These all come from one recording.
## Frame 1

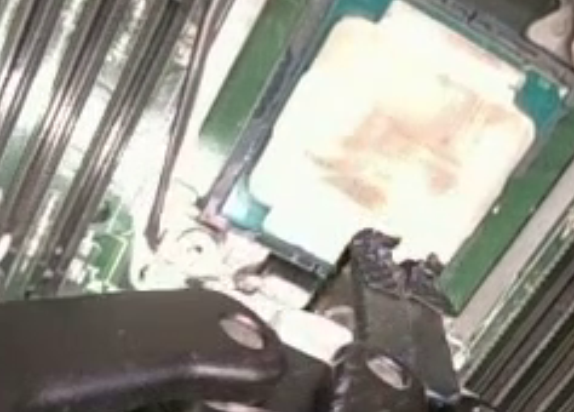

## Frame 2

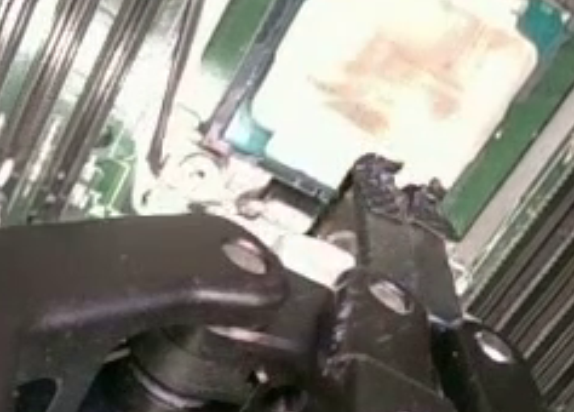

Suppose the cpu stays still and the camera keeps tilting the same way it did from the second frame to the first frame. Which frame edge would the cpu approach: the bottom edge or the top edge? the bottom edge
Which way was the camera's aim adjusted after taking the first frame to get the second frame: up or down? down
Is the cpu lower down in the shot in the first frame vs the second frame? yes
